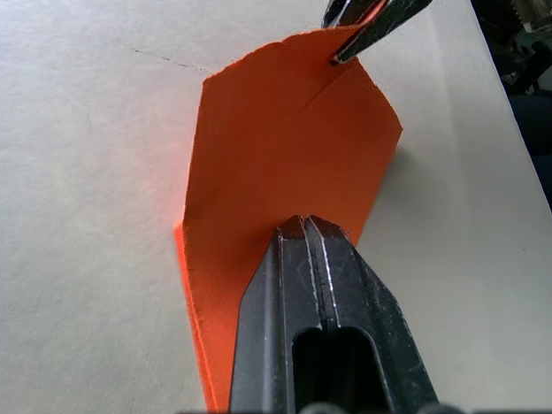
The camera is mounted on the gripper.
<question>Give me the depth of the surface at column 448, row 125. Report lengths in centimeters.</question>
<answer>18.3 centimeters</answer>
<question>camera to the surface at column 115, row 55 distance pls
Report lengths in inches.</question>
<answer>5.2 inches</answer>
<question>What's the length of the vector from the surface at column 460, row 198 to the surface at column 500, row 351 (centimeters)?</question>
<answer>6.5 centimeters</answer>
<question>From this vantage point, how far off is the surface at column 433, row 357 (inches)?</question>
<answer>4.1 inches</answer>
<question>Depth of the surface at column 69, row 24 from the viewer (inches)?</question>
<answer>5.3 inches</answer>
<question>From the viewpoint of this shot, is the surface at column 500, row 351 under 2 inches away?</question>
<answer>no</answer>
